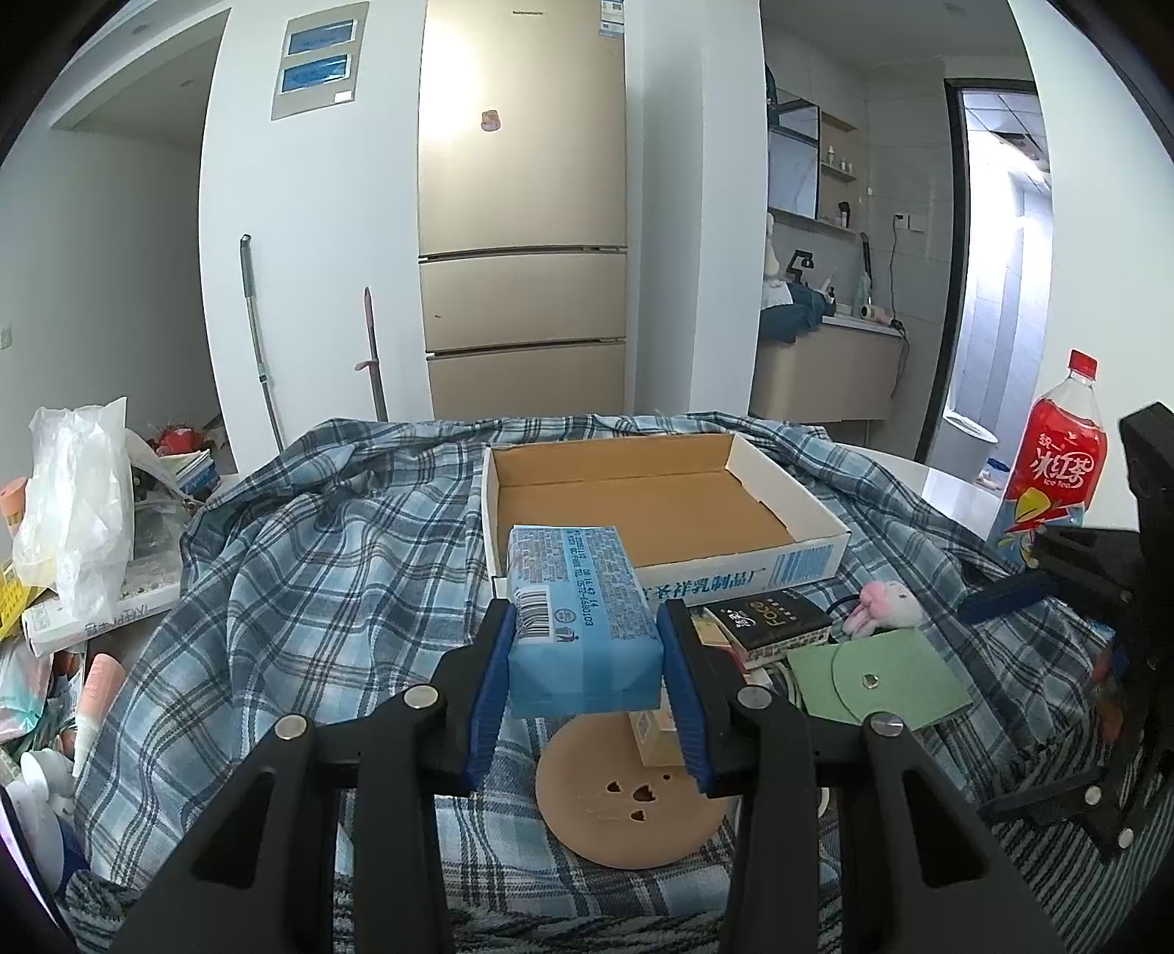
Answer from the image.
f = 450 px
Pushing the blue checked cloth at 332,577 to the blue tissue pack moves it, in depth from the camera, closer
Pushing the cardboard box at 711,521 to the blue tissue pack moves it, in depth from the camera, closer
Measured against the round tan disc, the blue checked cloth at 332,577 falls to the left in the image.
In the photo, the cardboard box at 711,521 appears, relative to the blue checked cloth at 332,577, more to the right.
To reach the beige refrigerator, the cardboard box at 711,521 would have to move horizontally in the image, toward the left.
In the photo, the blue tissue pack appears, relative to the blue checked cloth at 332,577, more to the right.
With the beige refrigerator as reference, camera depth of the cardboard box at 711,521: closer.
